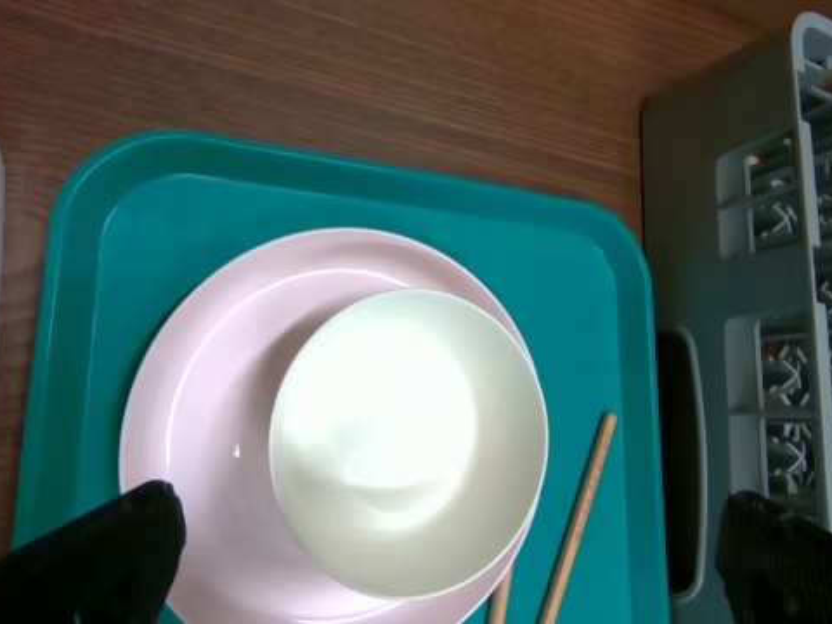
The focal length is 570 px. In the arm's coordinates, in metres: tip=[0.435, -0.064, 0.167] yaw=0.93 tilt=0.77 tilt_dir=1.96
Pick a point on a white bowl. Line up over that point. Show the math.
White bowl: pixel (409, 423)
Spot straight below the gripper: (283, 455)
Offset right in the picture ≈ 0.060 m
Offset up in the picture ≈ 0.013 m
Picture right, in the arm's axes = (cos(yaw), sin(yaw)) = (cos(0.93), sin(0.93)) = (0.598, 0.802)
Picture up, in the arm's axes = (-sin(yaw), cos(yaw)) = (-0.802, 0.598)
Move = offset right × picture right + offset up × picture up = 0.060 × (0.598, 0.802) + 0.013 × (-0.802, 0.598) = (0.025, 0.056) m
New position = tip + move = (0.435, -0.064) + (0.025, 0.056) = (0.460, -0.008) m
Distance to move = √(0.025² + 0.056²) = 0.061 m
Lined up before moving (within 0.02 m)? 0.061 ≥ 0.02, so no
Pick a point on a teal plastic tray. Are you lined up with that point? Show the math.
Teal plastic tray: pixel (179, 198)
Spot straight below the gripper: (283, 455)
Offset right in the picture ≈ -0.047 m
Offset up in the picture ≈ 0.108 m
Picture right, in the arm's axes = (cos(yaw), sin(yaw)) = (cos(0.93), sin(0.93)) = (0.598, 0.802)
Picture up, in the arm's axes = (-sin(yaw), cos(yaw)) = (-0.802, 0.598)
Move = offset right × picture right + offset up × picture up = -0.047 × (0.598, 0.802) + 0.108 × (-0.802, 0.598) = (-0.115, 0.027) m
New position = tip + move = (0.435, -0.064) + (-0.115, 0.027) = (0.320, -0.037) m
Distance to move = √((-0.115)² + 0.027²) = 0.118 m
Lined up (within 0.02 m)? 0.118 ≥ 0.02, so no
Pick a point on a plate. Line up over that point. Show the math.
Plate: pixel (240, 326)
Spot straight below the gripper: (283, 455)
Offset right in the picture ≈ -0.019 m
Offset up in the picture ≈ 0.052 m
Picture right, in the arm's axes = (cos(yaw), sin(yaw)) = (cos(0.93), sin(0.93)) = (0.598, 0.802)
Picture up, in the arm's axes = (-sin(yaw), cos(yaw)) = (-0.802, 0.598)
Move = offset right × picture right + offset up × picture up = -0.019 × (0.598, 0.802) + 0.052 × (-0.802, 0.598) = (-0.053, 0.016) m
New position = tip + move = (0.435, -0.064) + (-0.053, 0.016) = (0.382, -0.048) m
Distance to move = √((-0.053)² + 0.016²) = 0.055 m
Lined up before moving (within 0.02 m)? 0.055 ≥ 0.02, so no
